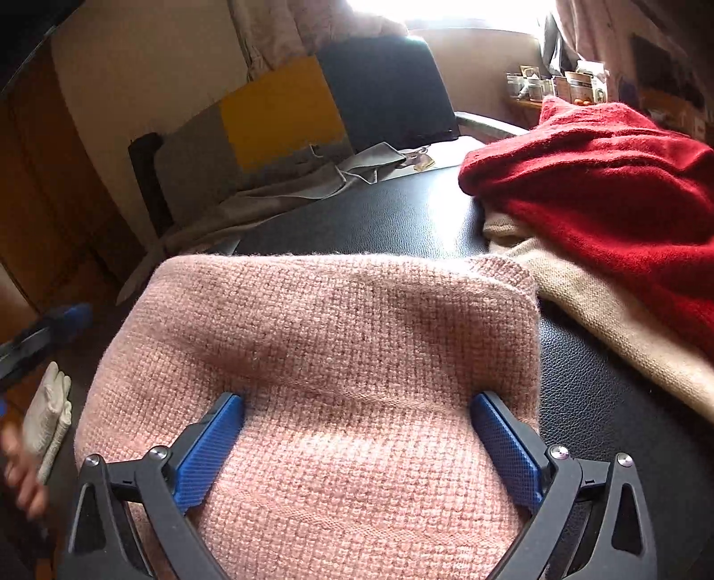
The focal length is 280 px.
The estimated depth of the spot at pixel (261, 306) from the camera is twelve centimetres.
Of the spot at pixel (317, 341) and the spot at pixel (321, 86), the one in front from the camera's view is the spot at pixel (317, 341).
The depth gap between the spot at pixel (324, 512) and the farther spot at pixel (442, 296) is four centimetres.
